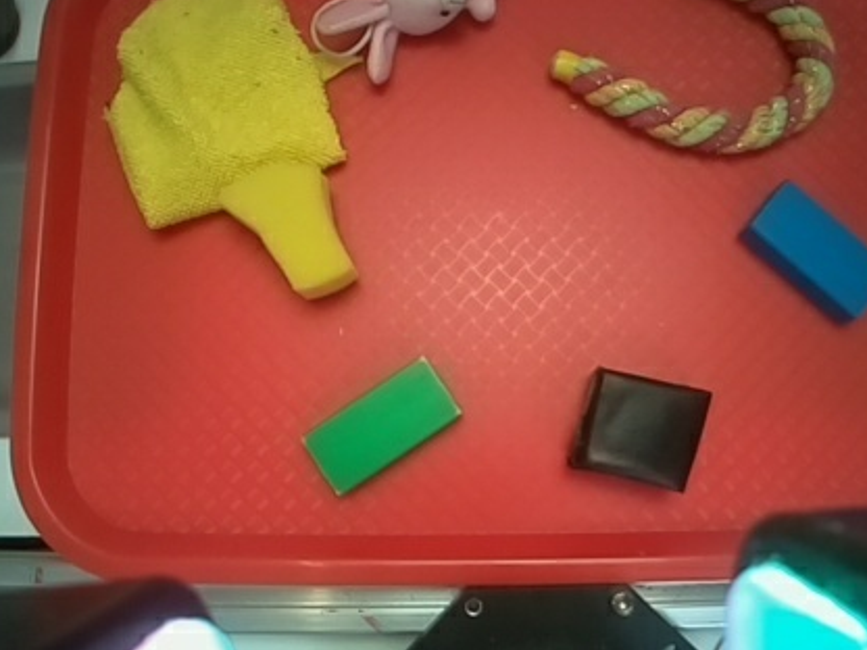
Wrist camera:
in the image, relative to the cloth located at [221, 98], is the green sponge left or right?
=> right
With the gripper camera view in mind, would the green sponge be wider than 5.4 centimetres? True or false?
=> false
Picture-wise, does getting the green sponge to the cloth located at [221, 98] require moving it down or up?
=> up
